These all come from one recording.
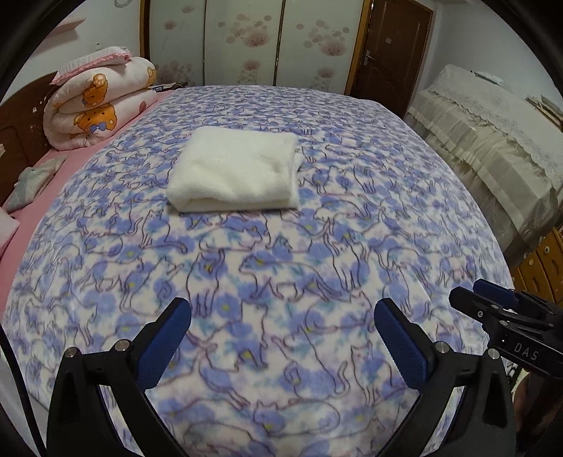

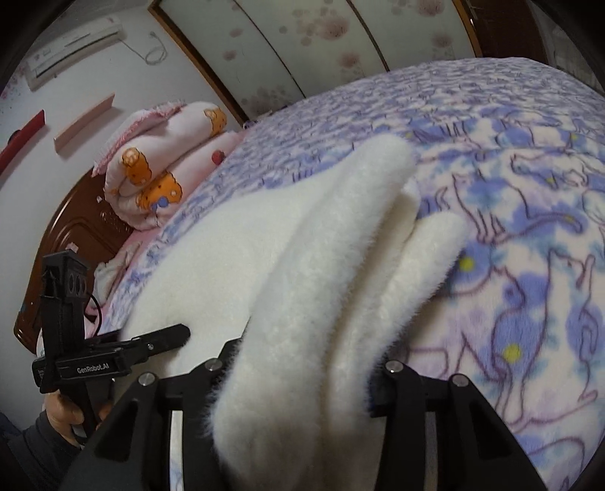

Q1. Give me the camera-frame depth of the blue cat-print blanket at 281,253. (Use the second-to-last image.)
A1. About 36.8 cm.

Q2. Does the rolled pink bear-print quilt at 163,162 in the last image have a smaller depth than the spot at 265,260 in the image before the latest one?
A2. No.

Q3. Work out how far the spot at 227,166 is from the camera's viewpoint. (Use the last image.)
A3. About 73.9 cm.

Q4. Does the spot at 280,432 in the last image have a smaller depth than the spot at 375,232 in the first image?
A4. Yes.

